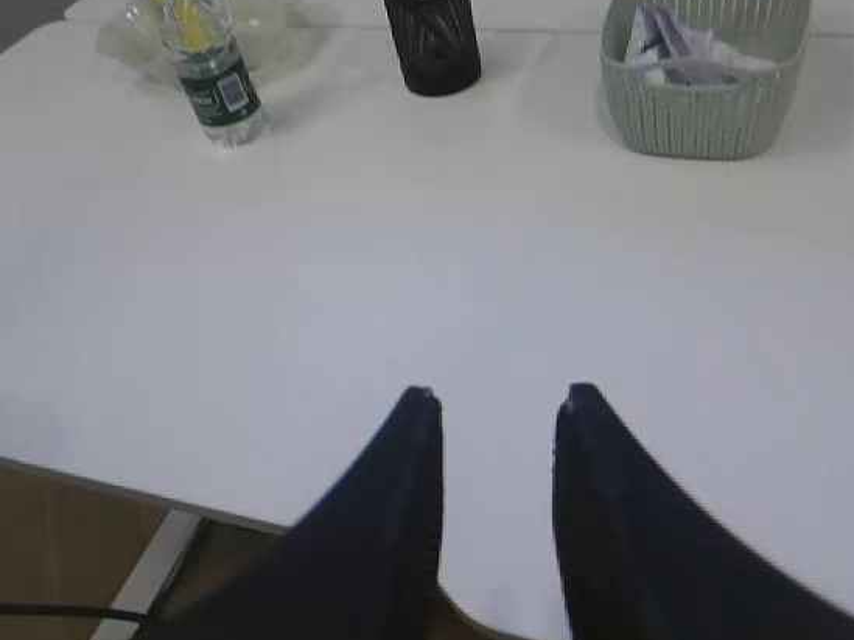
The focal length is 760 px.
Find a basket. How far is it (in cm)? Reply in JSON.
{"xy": [755, 5], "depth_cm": 70.4}
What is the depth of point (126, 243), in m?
0.649
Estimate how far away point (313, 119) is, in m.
0.751
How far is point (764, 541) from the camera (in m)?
0.391
